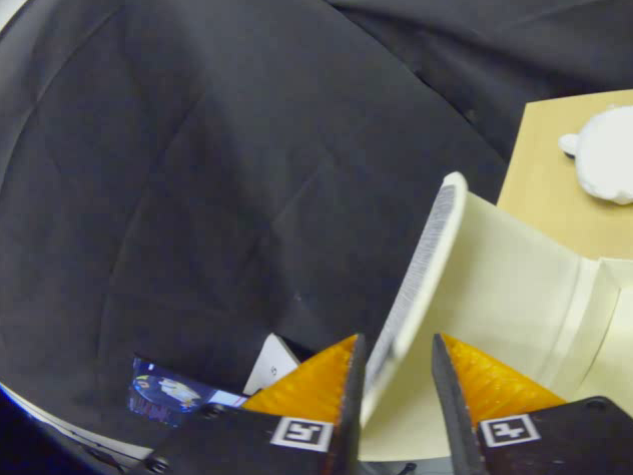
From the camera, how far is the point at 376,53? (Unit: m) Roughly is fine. 0.68
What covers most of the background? Dark, wrinkled fabric
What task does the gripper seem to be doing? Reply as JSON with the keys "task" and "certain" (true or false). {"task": "reaching toward or handling a cream-coloured, open container-like object", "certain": false}
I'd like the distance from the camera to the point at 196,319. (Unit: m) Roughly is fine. 0.88
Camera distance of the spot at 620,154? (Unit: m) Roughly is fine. 0.27
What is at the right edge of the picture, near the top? A rounded white object
